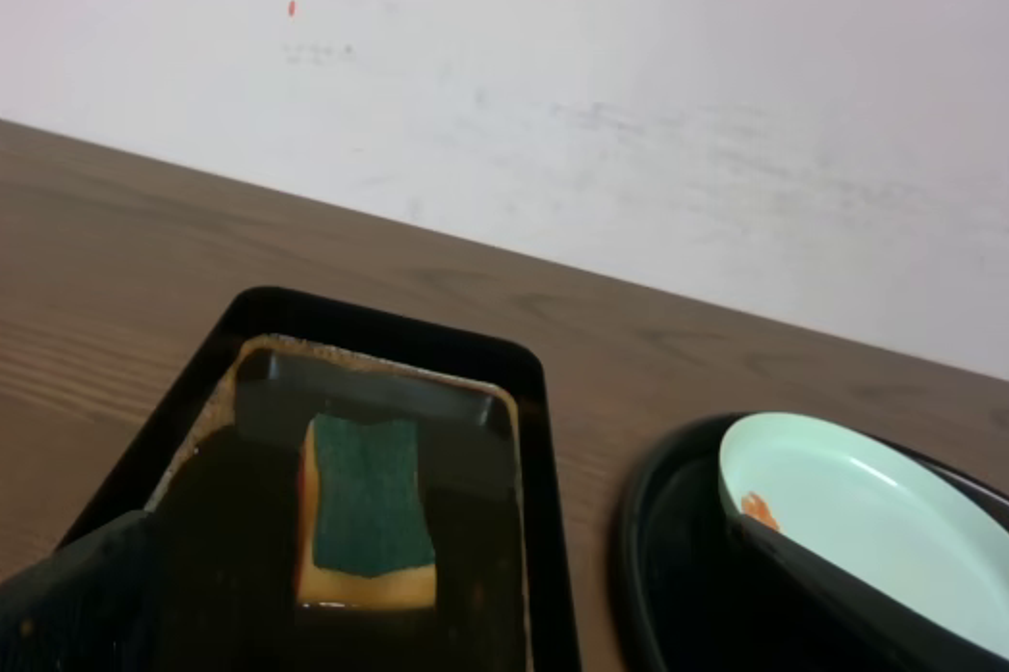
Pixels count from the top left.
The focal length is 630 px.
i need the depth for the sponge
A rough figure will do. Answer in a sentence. The camera is separated from the sponge by 25 cm.
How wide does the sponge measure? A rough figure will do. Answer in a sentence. From the image, the width of the sponge is estimated at 5 cm.
